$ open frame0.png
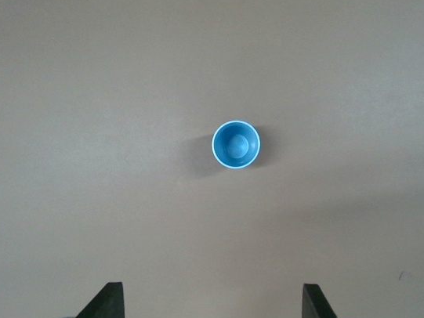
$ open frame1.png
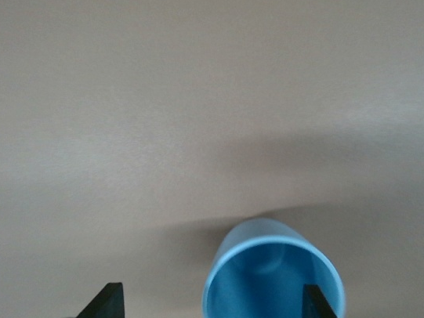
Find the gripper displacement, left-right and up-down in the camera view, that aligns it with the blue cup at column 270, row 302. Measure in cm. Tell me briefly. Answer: Approximately 3.8cm to the right and 2.8cm down.
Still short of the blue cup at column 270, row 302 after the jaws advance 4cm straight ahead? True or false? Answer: true
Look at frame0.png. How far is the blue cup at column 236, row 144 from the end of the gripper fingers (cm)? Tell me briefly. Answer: Approximately 44.5cm.
